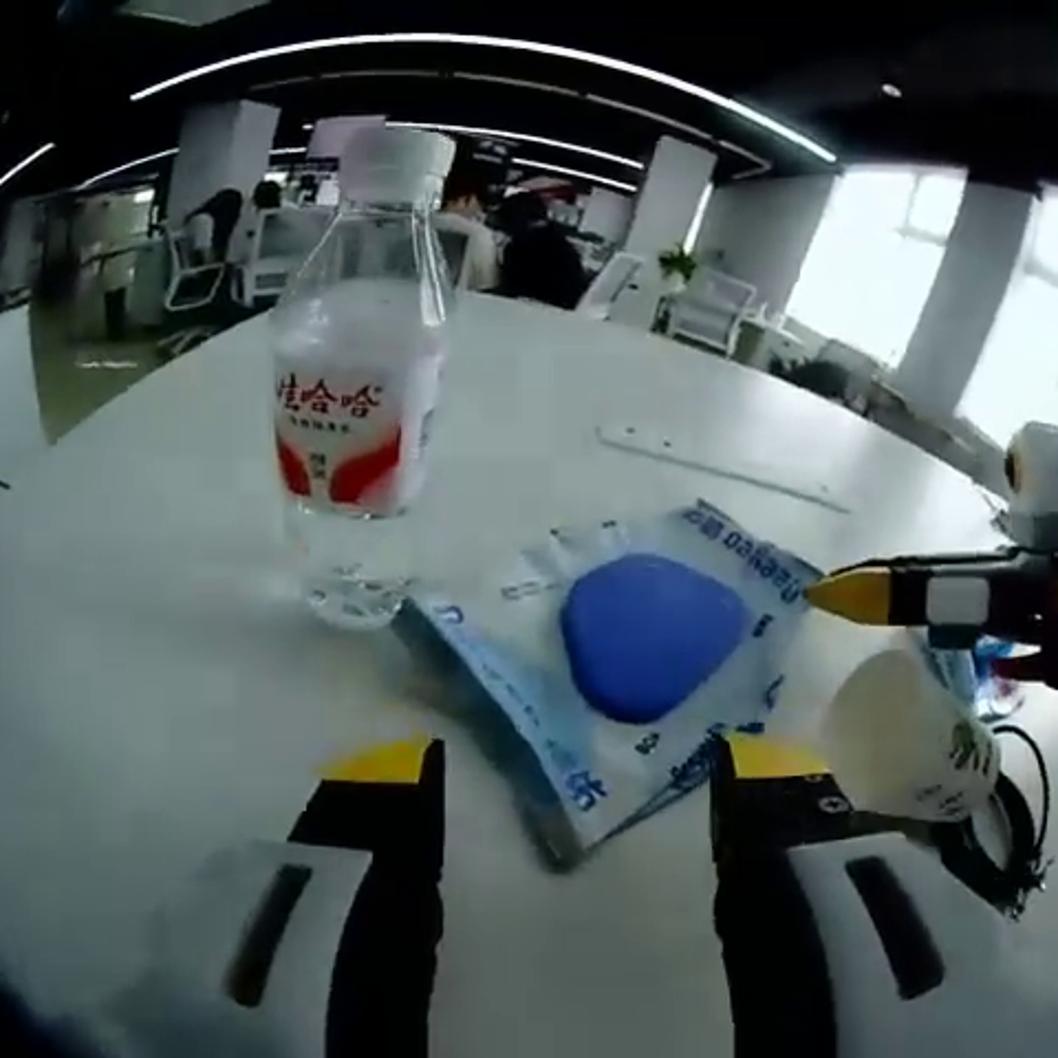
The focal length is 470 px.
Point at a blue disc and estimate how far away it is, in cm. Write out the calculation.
Location: (653, 627)
Edge pixels: (588, 574), (699, 685)
Size in the image = √((699 − 588)² + (685 − 574)²) = 157 px
True size ≈ 7.1 cm
Distance = focal length × true size ÷ size in the image = 470 × 7.1 ÷ 157 = 21.3 cm
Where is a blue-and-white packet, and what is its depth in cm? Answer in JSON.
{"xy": [589, 772], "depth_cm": 14.5}
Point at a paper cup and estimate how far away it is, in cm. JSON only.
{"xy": [887, 710], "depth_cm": 20.8}
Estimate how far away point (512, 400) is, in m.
0.398
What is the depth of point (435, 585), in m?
0.206
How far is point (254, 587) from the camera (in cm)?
17.3
